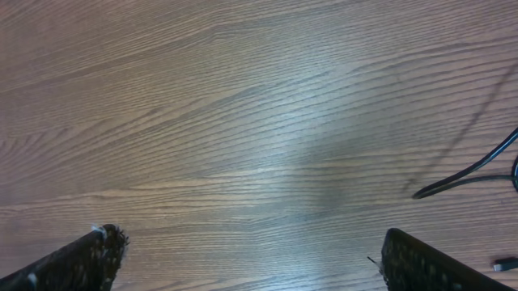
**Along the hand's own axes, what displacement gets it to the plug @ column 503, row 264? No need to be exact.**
right 304 millimetres / down 199 millimetres / forward 162 millimetres

